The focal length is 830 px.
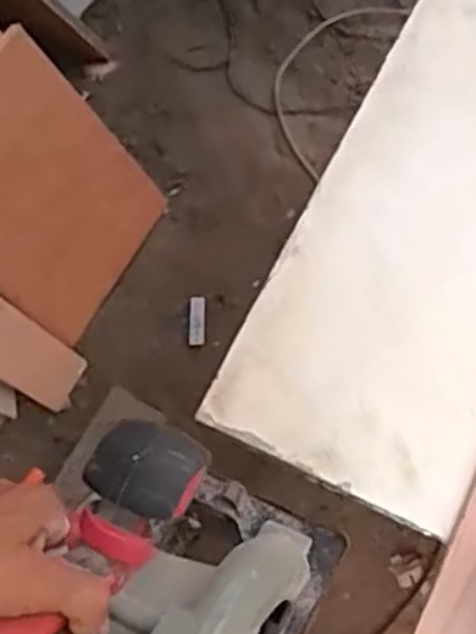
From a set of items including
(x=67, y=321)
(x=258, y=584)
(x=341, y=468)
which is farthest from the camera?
(x=67, y=321)

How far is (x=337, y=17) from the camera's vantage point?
1500mm

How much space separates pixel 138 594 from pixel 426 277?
14.41 inches

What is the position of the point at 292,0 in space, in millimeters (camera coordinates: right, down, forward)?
(104, -582, 1539)

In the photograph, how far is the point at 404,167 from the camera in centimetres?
73.4

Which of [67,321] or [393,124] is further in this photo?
[67,321]

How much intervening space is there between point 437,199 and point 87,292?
727 mm

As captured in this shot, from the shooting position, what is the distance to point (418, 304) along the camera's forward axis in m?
0.69

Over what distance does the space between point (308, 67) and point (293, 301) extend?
900 mm

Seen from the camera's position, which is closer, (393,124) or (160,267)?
(393,124)

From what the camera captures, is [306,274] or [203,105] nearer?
[306,274]

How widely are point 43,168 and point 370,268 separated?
2.227ft

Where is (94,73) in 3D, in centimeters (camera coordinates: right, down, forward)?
(-24.7, -42.9, 151.5)

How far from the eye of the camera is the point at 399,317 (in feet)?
2.26

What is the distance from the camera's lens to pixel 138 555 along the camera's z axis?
0.47 metres

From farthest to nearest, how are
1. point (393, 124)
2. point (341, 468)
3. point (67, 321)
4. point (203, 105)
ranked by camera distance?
1. point (203, 105)
2. point (67, 321)
3. point (393, 124)
4. point (341, 468)

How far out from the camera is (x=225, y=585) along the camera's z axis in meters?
0.45

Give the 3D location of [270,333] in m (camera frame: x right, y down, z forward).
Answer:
(0.029, 0.014, 0.697)

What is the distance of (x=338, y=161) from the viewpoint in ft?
2.43

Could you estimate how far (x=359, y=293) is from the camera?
70.0 centimetres

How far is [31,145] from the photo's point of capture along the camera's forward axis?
121.5 cm

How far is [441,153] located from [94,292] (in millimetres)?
725

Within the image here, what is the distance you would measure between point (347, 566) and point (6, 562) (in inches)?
35.49
